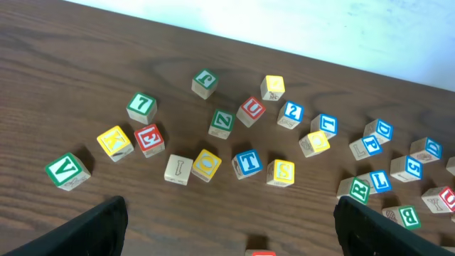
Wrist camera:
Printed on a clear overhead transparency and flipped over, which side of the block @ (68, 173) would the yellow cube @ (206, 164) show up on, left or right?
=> left
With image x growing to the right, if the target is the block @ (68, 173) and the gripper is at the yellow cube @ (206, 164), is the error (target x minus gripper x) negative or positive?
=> negative
